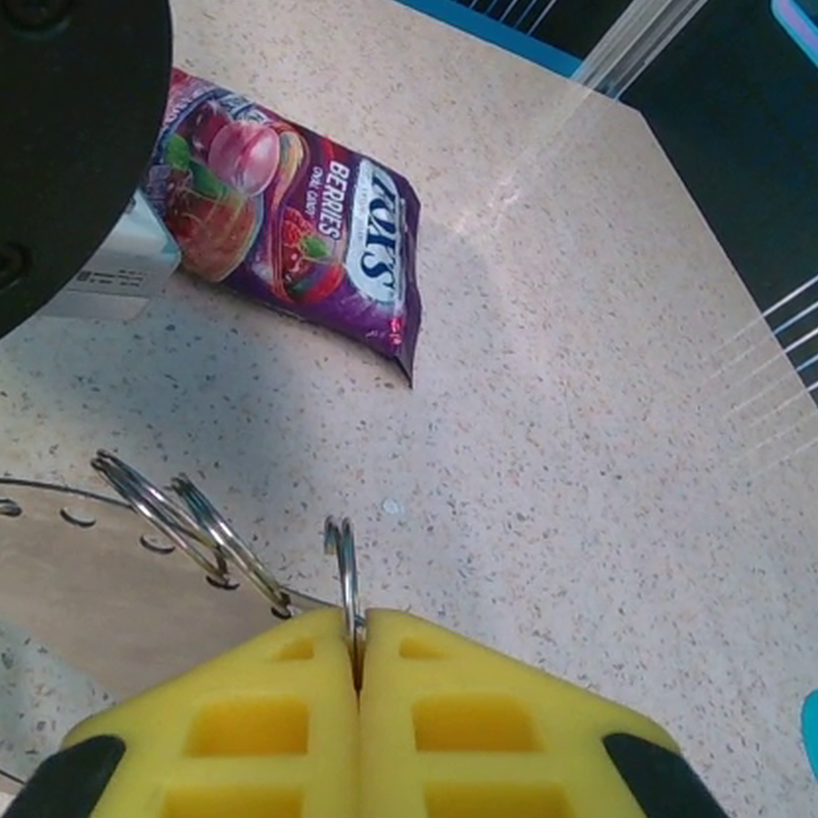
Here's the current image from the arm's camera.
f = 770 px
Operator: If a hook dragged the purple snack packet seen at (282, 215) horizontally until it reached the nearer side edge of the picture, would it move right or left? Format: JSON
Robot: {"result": "left"}
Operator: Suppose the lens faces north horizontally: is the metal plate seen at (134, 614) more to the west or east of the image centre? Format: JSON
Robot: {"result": "west"}
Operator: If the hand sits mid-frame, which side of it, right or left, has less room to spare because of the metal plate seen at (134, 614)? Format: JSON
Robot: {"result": "left"}
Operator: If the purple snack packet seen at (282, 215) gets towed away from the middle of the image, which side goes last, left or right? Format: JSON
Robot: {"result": "right"}
